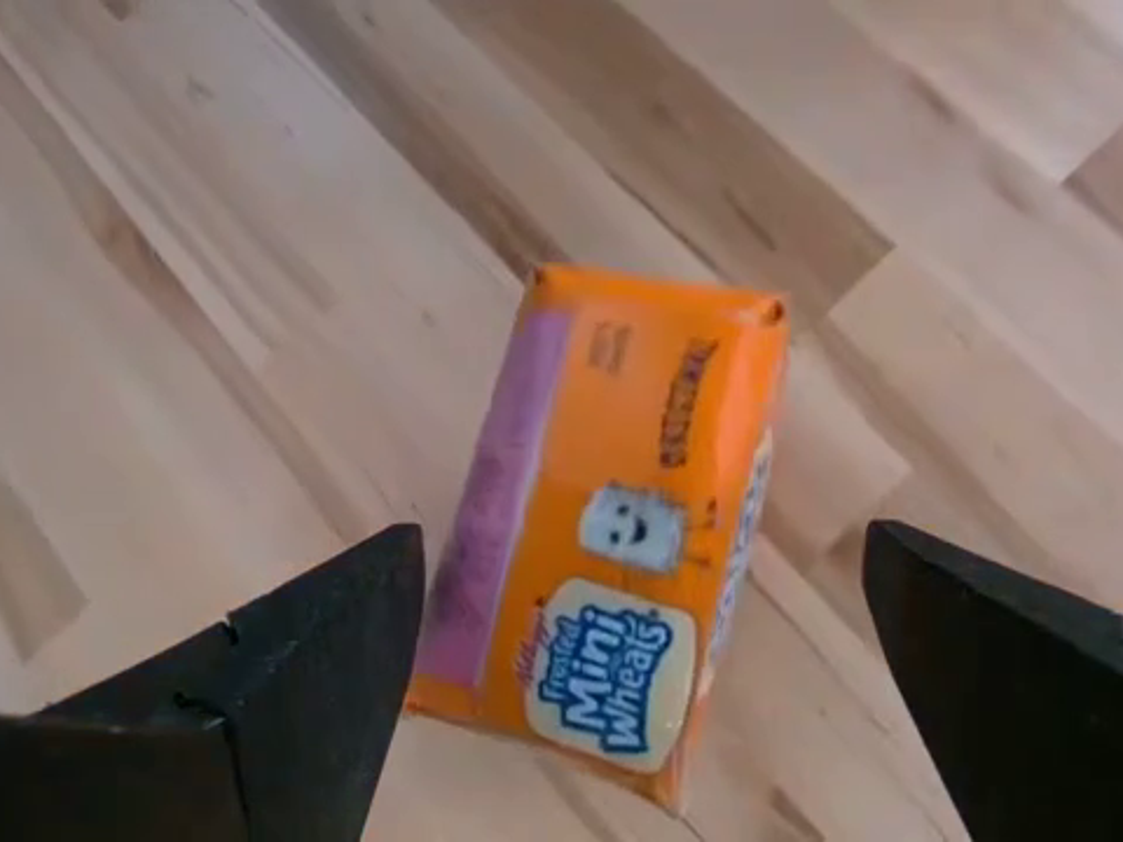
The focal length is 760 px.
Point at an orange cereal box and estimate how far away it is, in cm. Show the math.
Position in the image: (595, 557)
Edges: (541, 744), (674, 284)
Size in pixels = sqrt((674 - 541)**2 + (744 - 284)**2) = 479 px
Physical size ~ 6.6 cm
Depth = focal length * physical size / size in pixels = 760 * 6.6 / 479 = 10.5 cm
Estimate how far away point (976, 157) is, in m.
0.226
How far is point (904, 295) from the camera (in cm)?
22.3
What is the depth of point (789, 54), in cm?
24.1
